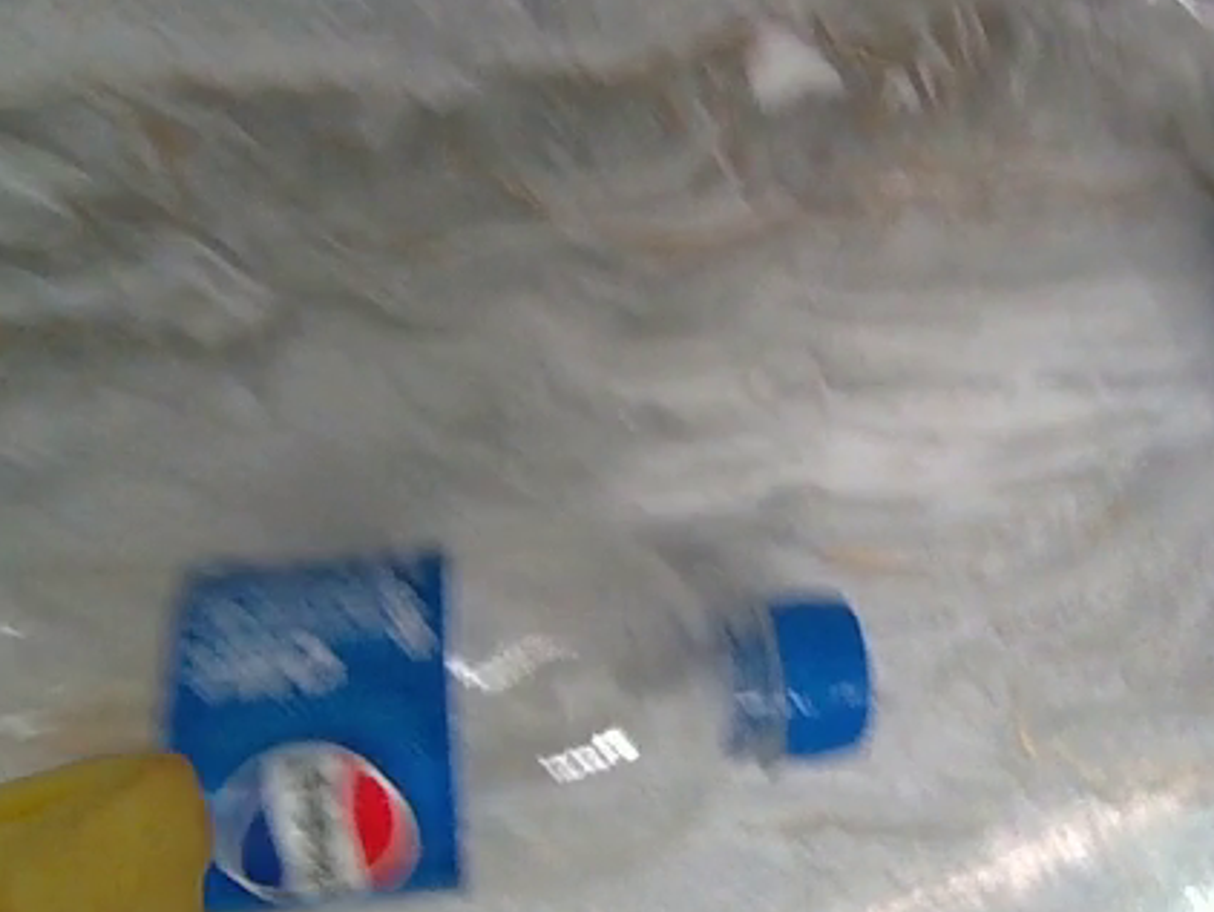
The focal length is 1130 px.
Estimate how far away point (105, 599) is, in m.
0.214
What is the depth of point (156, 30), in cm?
23.0
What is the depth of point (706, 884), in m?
0.231
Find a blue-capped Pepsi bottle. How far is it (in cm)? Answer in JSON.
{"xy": [507, 714], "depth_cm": 22.7}
